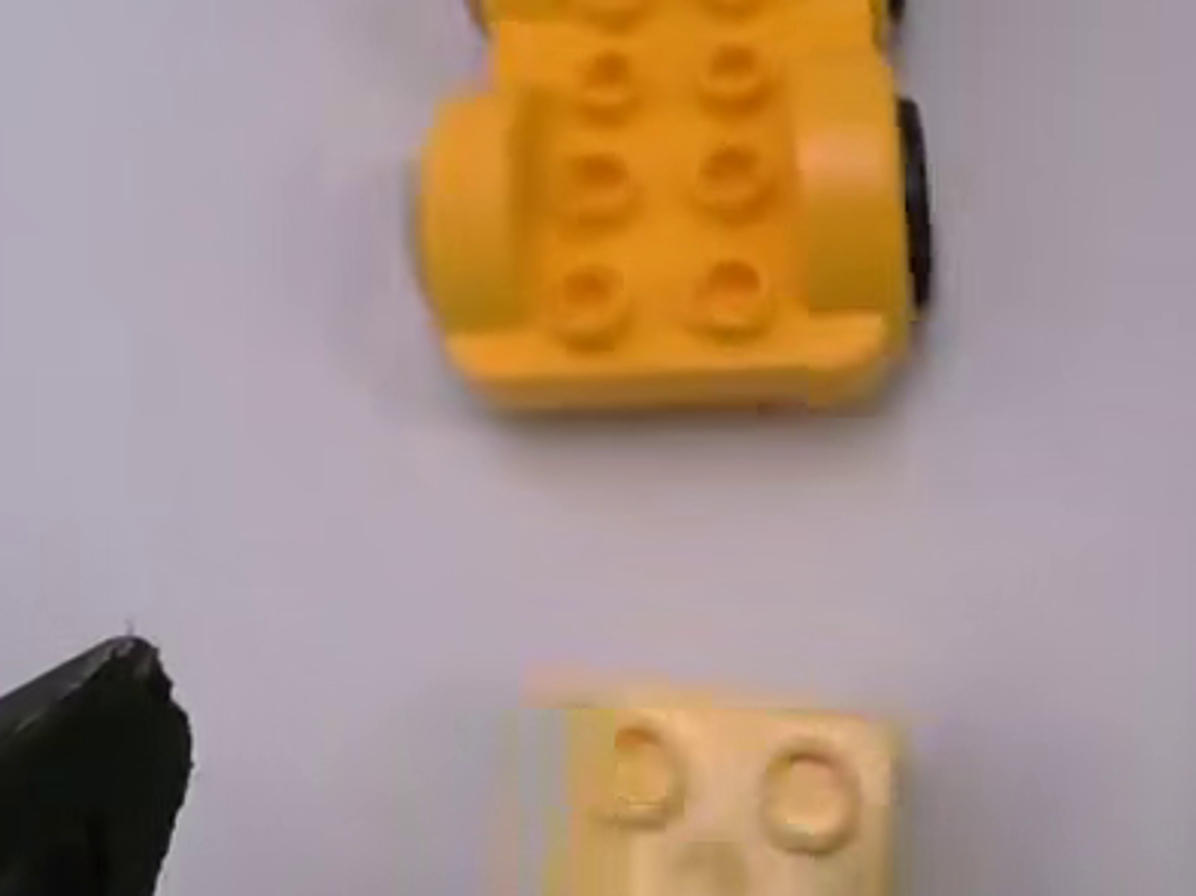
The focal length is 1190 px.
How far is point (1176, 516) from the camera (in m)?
0.136
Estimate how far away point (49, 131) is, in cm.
18.9
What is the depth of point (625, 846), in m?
0.106
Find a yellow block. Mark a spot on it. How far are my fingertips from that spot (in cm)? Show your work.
Where the fingertips would meet: pixel (743, 712), depth ≈ 9.5 cm
Yellow block: pixel (719, 852), depth ≈ 10.5 cm
Ahead = object depth - fingertip depth = 10.5 - 9.5 = 1.0 cm
Right of the fingertips ≈ -0.2 cm
Down from the fingertips ≈ 1.6 cm
Straight-line distance = √(ahead² + right² + down²) = √(1.0² + (-0.2)² + 1.6²) = 1.9 cm
